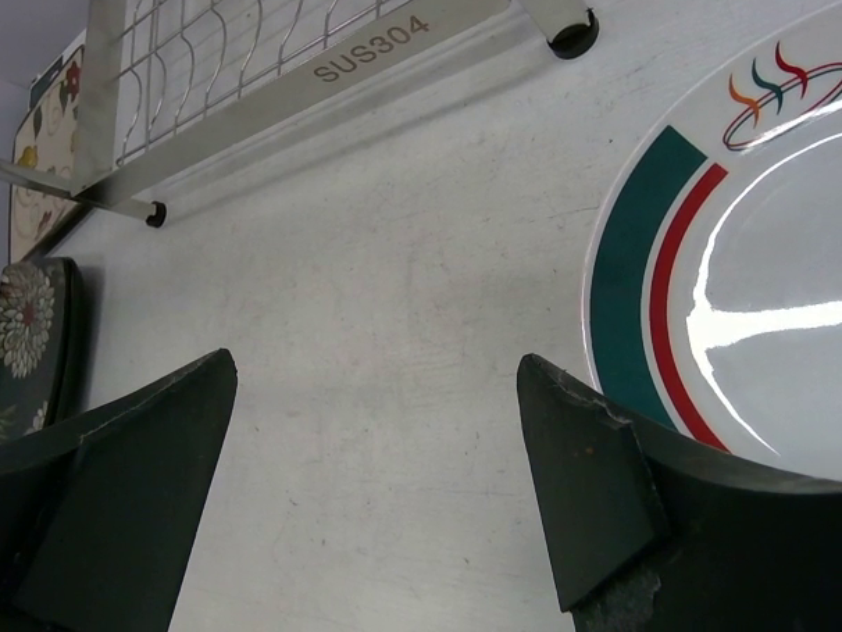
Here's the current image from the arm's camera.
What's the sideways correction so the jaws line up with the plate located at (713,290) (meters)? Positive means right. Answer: 0.124
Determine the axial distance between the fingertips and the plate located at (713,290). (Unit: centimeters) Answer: 5.1
